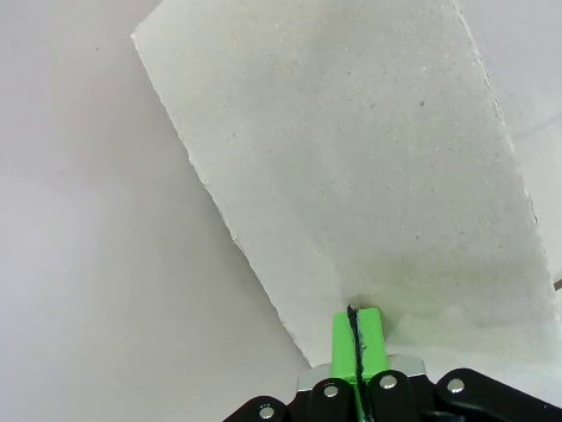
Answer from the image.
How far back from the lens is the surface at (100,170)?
Close to 21.3 cm.
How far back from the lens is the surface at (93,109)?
Close to 20.1 cm.
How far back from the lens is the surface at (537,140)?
Close to 19.1 cm.
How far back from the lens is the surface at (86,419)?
Close to 28.3 cm.
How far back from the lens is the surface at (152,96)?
Close to 19.8 cm.
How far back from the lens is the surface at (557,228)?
Close to 20.6 cm.
